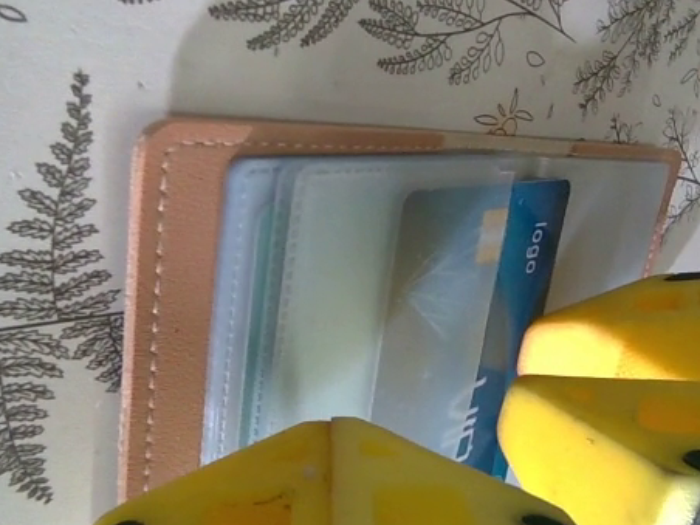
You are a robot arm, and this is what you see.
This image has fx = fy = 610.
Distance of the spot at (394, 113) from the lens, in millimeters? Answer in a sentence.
From the lens, the spot at (394, 113) is about 108 millimeters away.

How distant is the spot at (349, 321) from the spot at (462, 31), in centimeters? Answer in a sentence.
Taking depth into account, the spot at (462, 31) and the spot at (349, 321) are 5.8 centimeters apart.

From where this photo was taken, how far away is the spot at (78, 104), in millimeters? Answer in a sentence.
In camera coordinates, the spot at (78, 104) has a depth of 73 millimeters.

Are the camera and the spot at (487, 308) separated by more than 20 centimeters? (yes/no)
no

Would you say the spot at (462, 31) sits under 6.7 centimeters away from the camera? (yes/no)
no

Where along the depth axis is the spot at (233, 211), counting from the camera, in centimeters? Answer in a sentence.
The spot at (233, 211) is at a depth of 8.7 centimeters.

